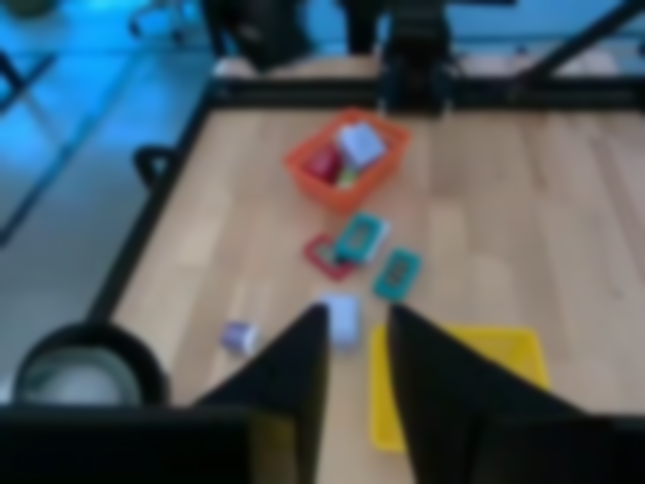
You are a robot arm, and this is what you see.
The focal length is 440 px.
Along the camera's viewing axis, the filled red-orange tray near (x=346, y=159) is 0.61 meters out.
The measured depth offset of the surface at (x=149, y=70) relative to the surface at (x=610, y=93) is 2.00 meters.
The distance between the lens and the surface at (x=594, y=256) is 0.52 meters.
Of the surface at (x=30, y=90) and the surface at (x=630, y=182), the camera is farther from the surface at (x=30, y=90).
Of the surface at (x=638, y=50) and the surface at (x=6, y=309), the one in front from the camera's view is the surface at (x=638, y=50).
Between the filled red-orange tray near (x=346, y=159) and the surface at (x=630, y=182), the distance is 0.39 meters.
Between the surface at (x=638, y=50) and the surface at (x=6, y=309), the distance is 2.00 meters.
